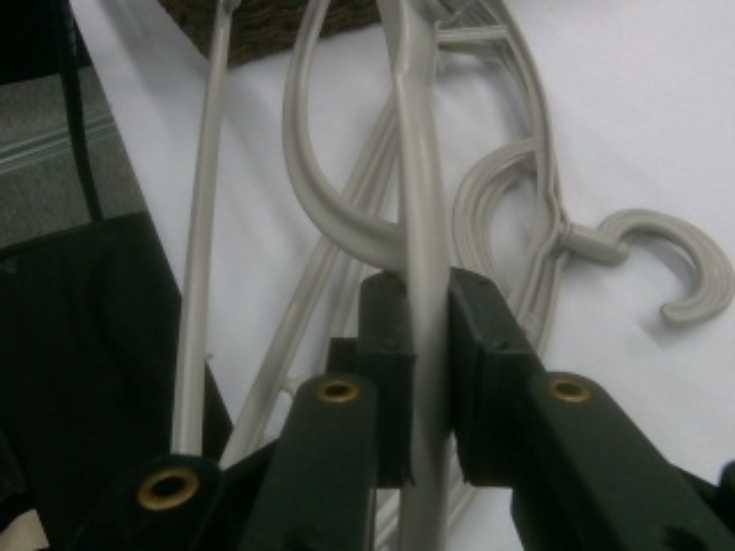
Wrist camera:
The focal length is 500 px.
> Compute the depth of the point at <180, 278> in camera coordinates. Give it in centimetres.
25.0 cm from the camera.
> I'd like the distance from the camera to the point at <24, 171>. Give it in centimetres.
Somewhere near 105.9 cm.
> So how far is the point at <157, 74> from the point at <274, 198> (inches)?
~5.5 in
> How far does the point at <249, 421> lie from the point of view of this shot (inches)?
8.2 in.
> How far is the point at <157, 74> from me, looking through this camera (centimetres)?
Around 33.5 cm.
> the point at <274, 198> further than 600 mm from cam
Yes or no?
No
